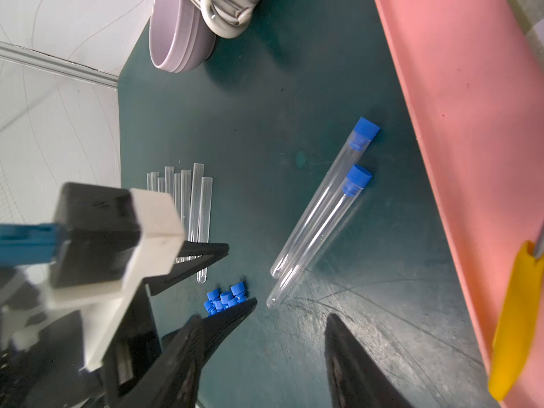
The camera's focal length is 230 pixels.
fingertips nearer the blue stopper seen at (359, 176) or the pink tray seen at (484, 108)	blue stopper
fingertips to the test tube seen at (364, 132) along approach axis (m)	0.112
Image vertical correction to aim the fingers at the test tube seen at (364, 132)	up
the test tube seen at (364, 132) horizontal side vs hand	right
